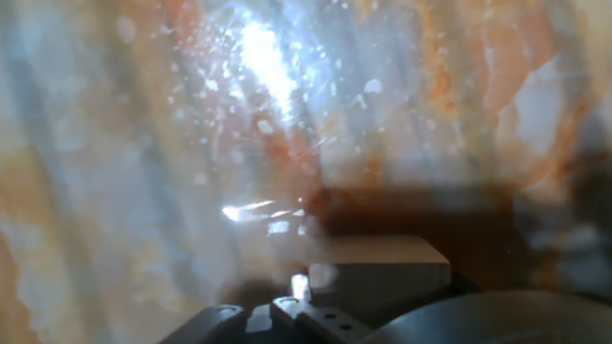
**Estimate how far pixel <163, 30> lies from pixel <597, 48> in the physical scene. Answer in centimetres. Roughly is fine. Leave out the unit.**
18

**Tell me the distance from the viewpoint to pixel <163, 30>. Answer in centimetres. Roughly is fine. Leave out the unit.**
24

**the depth at pixel <535, 72>? Answer in centimetres. Roughly is fine. Leave out the unit.**
24

**What depth would a depth sensor at the camera report for pixel <271, 118>? Answer in centimetres. Roughly is fine. Leave out the unit.**
24

**How far do you reckon pixel <535, 72> is from pixel <271, 118>? Answer in centimetres. Roughly is fine. Leave out the unit.**
11

